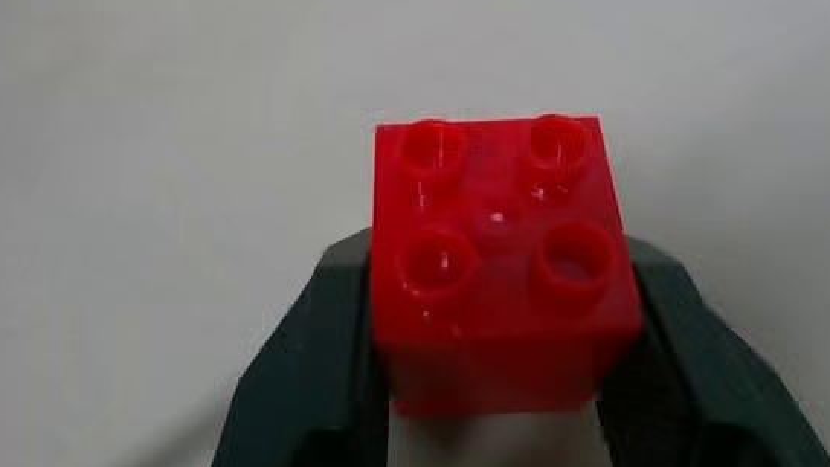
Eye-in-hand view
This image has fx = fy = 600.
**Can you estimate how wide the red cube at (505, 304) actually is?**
That'd be about 1.2 inches.

